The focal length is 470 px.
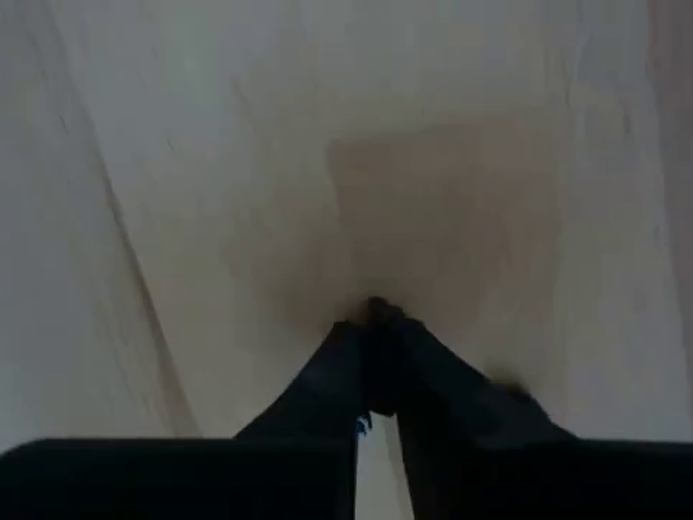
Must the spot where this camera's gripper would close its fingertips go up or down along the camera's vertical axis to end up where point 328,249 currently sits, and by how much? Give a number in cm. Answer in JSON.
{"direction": "up", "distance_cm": 2.1}

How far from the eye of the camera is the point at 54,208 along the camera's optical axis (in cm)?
9.3

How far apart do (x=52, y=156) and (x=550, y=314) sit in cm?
11.1

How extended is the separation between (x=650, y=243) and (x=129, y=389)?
0.399 ft

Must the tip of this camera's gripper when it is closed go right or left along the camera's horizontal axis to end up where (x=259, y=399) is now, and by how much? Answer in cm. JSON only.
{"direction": "left", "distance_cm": 2.7}

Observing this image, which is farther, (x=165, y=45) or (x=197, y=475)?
(x=165, y=45)

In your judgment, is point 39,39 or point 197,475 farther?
point 39,39

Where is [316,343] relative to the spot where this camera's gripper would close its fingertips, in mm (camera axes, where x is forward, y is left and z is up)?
(-3, 13, 0)

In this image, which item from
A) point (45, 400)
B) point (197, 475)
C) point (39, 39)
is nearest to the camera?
point (197, 475)

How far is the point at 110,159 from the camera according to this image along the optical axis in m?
0.09

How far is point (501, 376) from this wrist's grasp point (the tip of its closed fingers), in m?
0.03

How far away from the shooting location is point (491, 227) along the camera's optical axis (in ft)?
0.33

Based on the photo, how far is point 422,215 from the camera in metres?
0.10

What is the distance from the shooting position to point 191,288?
0.328 ft

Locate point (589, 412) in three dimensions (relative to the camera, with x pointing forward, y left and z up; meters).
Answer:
(0.117, -0.060, -0.038)

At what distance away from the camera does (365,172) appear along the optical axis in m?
0.10

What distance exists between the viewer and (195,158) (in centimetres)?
9.2

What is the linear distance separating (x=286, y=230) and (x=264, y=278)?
0.01 meters

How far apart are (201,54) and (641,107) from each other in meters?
0.09

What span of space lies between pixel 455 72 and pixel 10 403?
12.3 centimetres

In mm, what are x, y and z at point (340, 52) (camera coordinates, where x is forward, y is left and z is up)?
(88, 1, 39)

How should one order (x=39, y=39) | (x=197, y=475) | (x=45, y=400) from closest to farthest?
(x=197, y=475)
(x=39, y=39)
(x=45, y=400)

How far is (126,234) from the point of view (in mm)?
95

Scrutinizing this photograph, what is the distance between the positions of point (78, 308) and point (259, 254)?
0.04 metres

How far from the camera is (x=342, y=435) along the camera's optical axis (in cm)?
6.1

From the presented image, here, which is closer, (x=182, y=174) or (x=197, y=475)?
(x=197, y=475)

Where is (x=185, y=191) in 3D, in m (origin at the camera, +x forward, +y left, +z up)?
(0.094, 0.033, 0.014)
